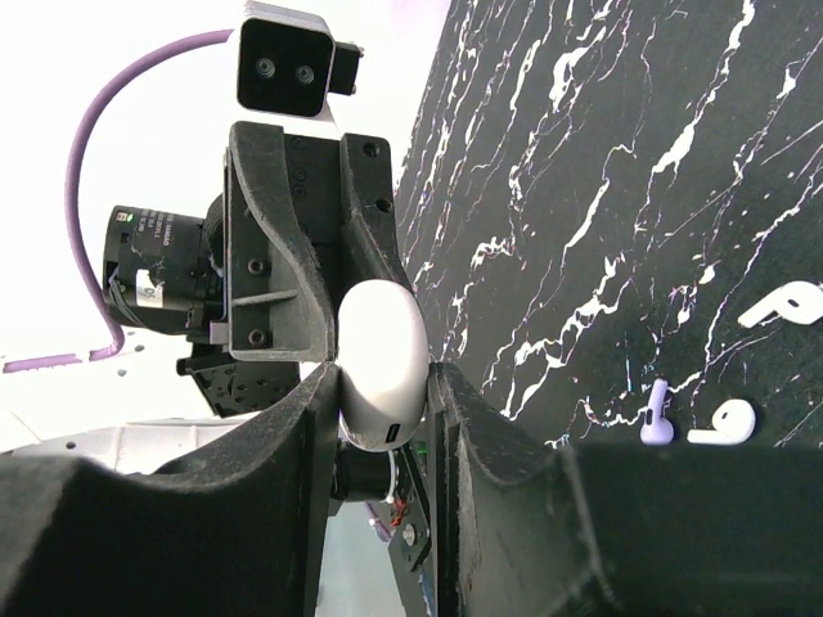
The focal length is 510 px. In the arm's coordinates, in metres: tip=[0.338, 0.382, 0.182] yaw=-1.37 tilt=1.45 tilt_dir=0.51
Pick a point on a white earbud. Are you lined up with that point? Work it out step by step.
White earbud: at (733, 420)
Spot straight below the gripper: (739, 403)
Offset right in the image ≈ -0.003 m
Offset up in the image ≈ -0.006 m
Image right, in the arm's axes = (cos(yaw), sin(yaw)) = (cos(-1.37), sin(-1.37)) = (0.199, -0.980)
Image up, in the arm's axes = (-sin(yaw), cos(yaw)) = (0.980, 0.199)
Move = offset right × image right + offset up × image up = -0.003 × (0.199, -0.980) + (-0.006) × (0.980, 0.199) = (-0.006, 0.002) m
Target = tip + move = (0.338, 0.382) + (-0.006, 0.002) = (0.332, 0.384) m
Distance to move = √((-0.006)² + 0.002²) = 0.006 m
Lined up (within 0.02 m)? 0.006 < 0.02, so yes
